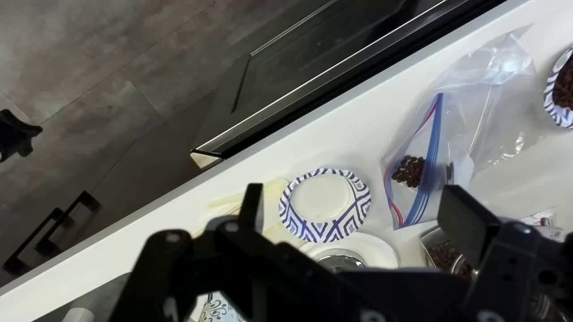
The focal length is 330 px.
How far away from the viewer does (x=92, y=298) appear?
69.4cm

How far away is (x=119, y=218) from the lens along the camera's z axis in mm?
665

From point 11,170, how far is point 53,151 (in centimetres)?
23.9

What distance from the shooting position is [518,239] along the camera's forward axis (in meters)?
0.109

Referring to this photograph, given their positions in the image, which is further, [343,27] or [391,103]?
[343,27]

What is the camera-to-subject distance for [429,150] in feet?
1.672

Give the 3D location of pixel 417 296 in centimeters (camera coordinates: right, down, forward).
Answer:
(3.4, 3.5, 8.6)

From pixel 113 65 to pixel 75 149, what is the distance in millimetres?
441

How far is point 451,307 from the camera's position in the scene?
3.23 inches

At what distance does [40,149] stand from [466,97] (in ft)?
5.409

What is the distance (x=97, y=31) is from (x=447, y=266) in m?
1.343

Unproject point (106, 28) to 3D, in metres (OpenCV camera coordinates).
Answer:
(-0.670, -0.491, 1.205)

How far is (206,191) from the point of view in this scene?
21.65 inches

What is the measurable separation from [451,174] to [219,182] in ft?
1.177

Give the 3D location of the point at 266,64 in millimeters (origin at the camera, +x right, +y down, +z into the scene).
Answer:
(-57, -251, 840)

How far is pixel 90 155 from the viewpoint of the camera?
4.785ft

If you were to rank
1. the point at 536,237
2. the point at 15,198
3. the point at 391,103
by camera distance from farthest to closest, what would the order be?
the point at 15,198, the point at 391,103, the point at 536,237

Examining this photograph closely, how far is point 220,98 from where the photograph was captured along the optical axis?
800 mm

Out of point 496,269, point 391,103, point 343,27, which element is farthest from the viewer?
point 343,27

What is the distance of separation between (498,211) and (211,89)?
108.5cm

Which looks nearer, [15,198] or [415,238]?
[415,238]

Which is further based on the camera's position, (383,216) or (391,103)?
(383,216)

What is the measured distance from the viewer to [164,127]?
1.293 metres
